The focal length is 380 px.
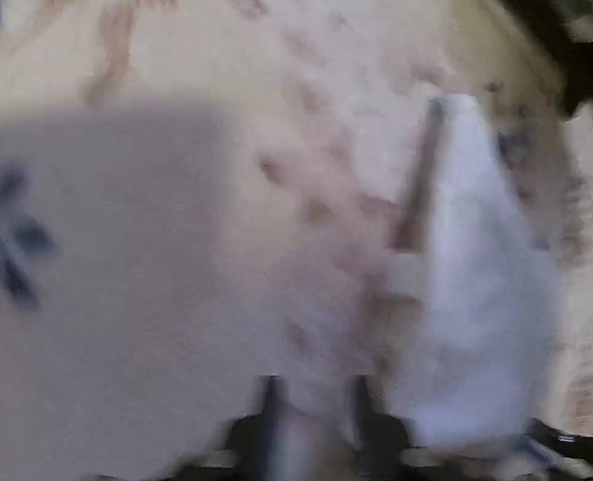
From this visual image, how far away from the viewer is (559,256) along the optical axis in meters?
0.403

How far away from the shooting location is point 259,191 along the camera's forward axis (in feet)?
0.549

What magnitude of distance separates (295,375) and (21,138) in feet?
0.529

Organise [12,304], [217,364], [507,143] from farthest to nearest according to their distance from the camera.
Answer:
[507,143], [217,364], [12,304]

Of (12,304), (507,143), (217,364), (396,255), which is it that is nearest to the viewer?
(12,304)

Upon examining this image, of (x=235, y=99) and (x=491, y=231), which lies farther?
(x=491, y=231)

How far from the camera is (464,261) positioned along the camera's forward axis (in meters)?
0.248

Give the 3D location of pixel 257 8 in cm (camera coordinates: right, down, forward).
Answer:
(-2.0, -11.6, 16.2)

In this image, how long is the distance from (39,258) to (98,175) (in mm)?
38

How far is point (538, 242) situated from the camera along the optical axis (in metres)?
0.351

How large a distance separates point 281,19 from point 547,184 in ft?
1.224

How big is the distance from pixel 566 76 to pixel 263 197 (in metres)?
0.429

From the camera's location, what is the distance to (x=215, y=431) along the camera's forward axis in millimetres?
150

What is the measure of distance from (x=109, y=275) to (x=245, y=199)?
0.217 ft

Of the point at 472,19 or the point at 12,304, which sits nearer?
the point at 12,304

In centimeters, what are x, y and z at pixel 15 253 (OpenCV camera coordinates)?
(-10.3, 0.1, 11.0)

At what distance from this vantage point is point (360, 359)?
0.636ft

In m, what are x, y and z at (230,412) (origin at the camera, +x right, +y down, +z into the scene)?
(-0.031, 0.076, 0.155)

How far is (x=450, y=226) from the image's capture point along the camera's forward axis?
0.241 meters

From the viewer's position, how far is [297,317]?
0.580 ft

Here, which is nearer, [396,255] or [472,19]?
[396,255]

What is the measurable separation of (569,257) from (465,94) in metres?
0.335

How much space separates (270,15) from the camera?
0.166 metres
